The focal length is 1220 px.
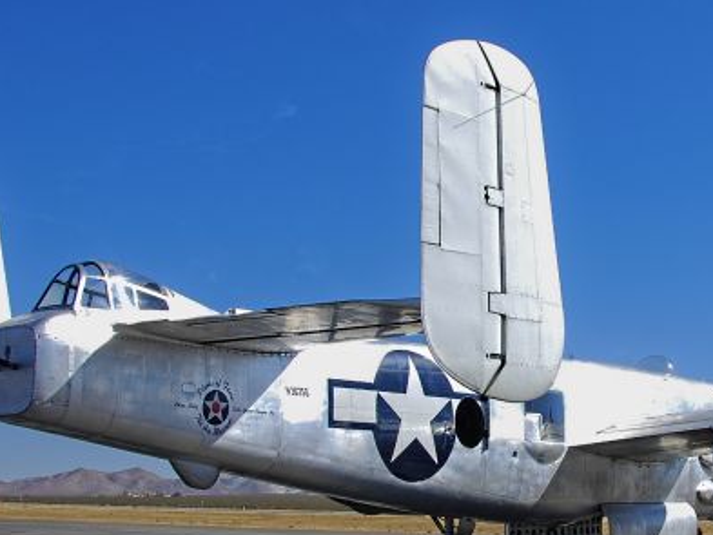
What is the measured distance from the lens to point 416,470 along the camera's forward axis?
622 inches

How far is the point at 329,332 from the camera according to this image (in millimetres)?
13255

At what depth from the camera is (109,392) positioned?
1286 cm

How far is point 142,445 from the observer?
1338cm

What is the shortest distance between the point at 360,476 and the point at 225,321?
3.52m

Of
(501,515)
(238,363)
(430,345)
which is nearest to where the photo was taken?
(430,345)

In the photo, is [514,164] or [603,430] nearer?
[514,164]

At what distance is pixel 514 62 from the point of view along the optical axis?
1138 cm

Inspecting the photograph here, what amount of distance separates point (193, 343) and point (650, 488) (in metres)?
8.38

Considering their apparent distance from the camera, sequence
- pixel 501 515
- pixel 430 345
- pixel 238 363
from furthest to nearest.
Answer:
pixel 501 515
pixel 238 363
pixel 430 345

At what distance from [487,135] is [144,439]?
5.14 m

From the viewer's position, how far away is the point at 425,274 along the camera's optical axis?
1027 centimetres

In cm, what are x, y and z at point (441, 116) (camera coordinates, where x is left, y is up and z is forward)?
(-75, 132, 1076)

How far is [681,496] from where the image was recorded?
62.4 feet

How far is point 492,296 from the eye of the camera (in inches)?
416

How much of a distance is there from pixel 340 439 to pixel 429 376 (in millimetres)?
1918

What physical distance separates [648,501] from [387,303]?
8.78 meters

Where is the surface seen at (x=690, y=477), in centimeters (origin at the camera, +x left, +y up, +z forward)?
(-529, -333, 1910)

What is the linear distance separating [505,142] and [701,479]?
10.2 meters

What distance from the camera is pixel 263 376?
14.4 metres

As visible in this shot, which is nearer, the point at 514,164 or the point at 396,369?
the point at 514,164

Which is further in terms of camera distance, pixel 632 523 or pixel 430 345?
pixel 632 523

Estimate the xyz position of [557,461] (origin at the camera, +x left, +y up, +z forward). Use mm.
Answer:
(-2896, -2792, 17406)
